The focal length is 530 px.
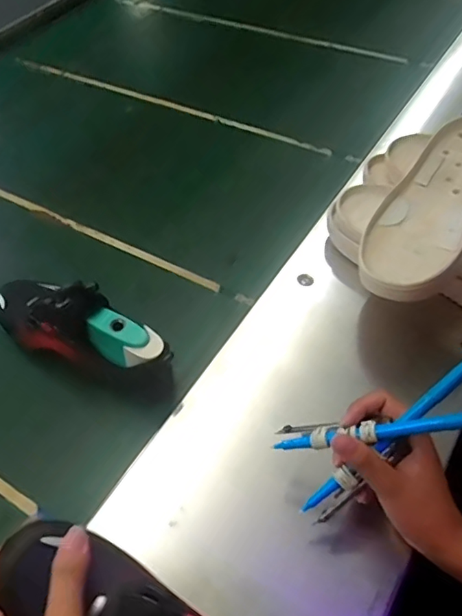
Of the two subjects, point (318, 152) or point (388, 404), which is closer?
point (388, 404)

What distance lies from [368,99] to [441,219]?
56.6 centimetres

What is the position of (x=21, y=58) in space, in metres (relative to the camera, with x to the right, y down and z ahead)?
(-0.390, -0.464, 0.995)

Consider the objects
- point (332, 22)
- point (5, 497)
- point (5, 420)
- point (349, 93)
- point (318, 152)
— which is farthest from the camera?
point (332, 22)

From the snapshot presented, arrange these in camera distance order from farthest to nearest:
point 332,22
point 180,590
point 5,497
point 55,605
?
point 332,22
point 5,497
point 180,590
point 55,605

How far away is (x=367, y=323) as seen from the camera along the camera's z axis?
630 mm

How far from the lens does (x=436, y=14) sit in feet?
3.558

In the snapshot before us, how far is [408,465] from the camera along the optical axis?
391 mm

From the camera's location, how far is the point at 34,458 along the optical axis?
1.824ft

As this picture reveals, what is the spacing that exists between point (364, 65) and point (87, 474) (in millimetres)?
839

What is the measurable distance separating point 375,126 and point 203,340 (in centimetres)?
67.9

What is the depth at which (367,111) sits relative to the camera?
1.044 metres

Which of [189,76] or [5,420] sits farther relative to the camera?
[189,76]

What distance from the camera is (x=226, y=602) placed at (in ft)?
1.291

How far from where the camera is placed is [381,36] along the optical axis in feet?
3.919

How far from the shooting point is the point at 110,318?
19.55 inches

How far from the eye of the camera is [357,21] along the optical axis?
1172mm

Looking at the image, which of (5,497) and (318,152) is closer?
(5,497)

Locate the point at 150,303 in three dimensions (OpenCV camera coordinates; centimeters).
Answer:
(-9.6, -0.4, 63.2)

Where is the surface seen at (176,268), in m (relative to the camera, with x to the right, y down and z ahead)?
(-0.068, -0.048, 0.658)

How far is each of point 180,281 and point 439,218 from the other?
0.293 meters

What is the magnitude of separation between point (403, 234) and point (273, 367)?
0.188m

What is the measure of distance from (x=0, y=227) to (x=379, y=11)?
35.02 inches
